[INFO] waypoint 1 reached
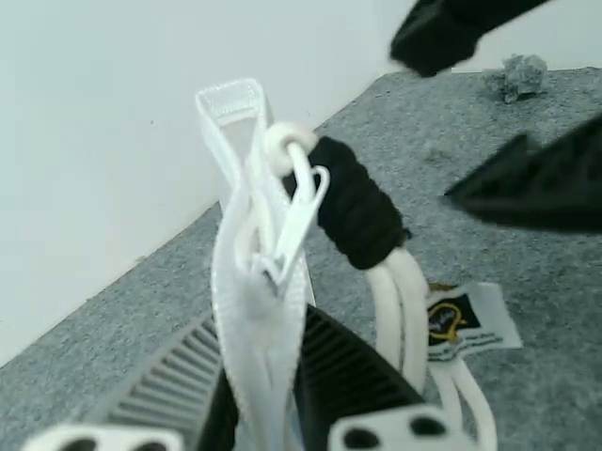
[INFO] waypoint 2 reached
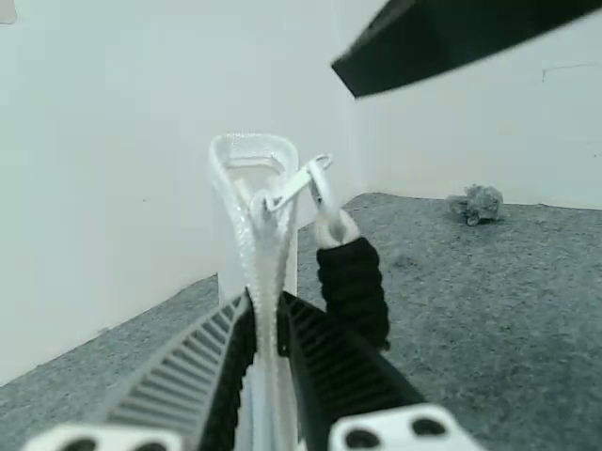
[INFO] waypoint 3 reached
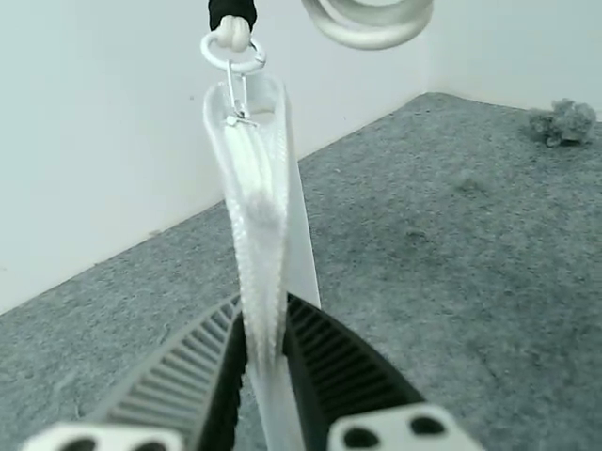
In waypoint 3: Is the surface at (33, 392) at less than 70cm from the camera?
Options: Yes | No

Yes

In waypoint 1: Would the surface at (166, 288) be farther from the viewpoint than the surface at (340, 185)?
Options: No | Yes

Yes

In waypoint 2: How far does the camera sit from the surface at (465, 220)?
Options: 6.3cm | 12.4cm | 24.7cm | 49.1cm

49.1cm

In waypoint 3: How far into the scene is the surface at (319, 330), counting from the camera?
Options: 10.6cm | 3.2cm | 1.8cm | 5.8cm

10.6cm

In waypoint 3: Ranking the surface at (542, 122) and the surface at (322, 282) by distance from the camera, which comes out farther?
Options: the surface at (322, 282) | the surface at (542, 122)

the surface at (542, 122)

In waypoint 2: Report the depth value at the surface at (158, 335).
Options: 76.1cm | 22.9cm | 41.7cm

41.7cm

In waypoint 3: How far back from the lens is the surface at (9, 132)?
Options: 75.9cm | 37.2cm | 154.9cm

37.2cm

